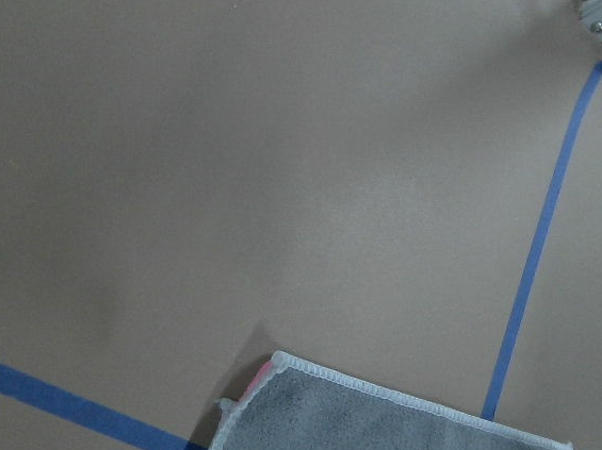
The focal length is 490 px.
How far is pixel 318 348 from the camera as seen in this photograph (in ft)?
0.829

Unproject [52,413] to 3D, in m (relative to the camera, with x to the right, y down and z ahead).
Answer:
(-0.101, 0.077, 0.202)

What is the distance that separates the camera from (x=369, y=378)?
26.2 centimetres

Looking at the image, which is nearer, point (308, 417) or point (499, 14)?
point (308, 417)

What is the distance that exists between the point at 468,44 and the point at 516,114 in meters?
0.057

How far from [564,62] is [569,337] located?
0.199m

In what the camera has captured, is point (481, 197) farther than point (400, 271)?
Yes

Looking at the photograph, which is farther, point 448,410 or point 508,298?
point 508,298

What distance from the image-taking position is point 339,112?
10.96 inches

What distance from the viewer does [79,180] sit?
0.720 feet

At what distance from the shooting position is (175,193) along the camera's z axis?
0.773ft

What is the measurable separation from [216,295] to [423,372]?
12.6 centimetres

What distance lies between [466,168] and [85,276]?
226mm

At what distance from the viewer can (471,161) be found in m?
0.312

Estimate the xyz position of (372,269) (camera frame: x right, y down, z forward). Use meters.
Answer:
(0.040, 0.025, 0.272)

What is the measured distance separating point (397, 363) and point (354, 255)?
0.211ft

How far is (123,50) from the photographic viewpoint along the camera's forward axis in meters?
0.236

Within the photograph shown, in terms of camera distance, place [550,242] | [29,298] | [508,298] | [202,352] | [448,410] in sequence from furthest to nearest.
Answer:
[550,242] → [508,298] → [448,410] → [202,352] → [29,298]

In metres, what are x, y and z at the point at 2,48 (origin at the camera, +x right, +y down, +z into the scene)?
(-0.127, -0.075, 0.215)

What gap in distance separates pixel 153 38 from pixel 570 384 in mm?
326

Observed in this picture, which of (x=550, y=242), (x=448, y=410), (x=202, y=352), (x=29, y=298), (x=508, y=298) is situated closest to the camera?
(x=29, y=298)

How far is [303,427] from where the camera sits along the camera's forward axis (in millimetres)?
243

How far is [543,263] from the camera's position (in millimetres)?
325
